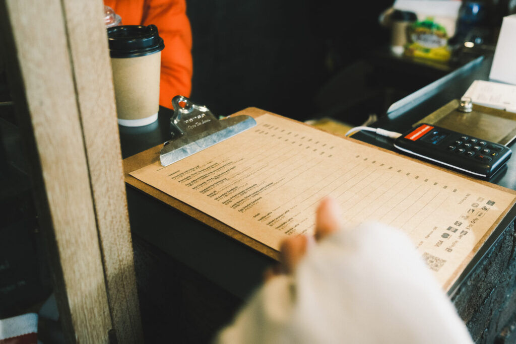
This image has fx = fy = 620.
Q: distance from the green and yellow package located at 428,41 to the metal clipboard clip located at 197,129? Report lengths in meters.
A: 1.191
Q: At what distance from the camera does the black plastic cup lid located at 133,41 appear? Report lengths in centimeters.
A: 91.3
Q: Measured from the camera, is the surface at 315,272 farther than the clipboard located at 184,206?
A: no
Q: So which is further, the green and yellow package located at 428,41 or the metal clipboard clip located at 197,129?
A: green and yellow package
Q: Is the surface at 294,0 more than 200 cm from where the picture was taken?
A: yes
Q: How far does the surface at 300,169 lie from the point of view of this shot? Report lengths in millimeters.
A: 859
